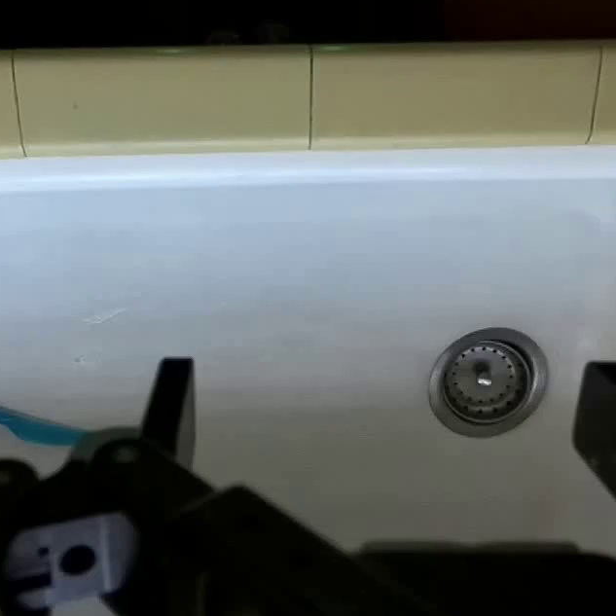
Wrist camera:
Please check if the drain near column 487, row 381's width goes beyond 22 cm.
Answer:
no
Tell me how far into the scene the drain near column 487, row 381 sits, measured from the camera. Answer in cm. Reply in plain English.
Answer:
Looking through the camera, the drain near column 487, row 381 is about 66 cm away.
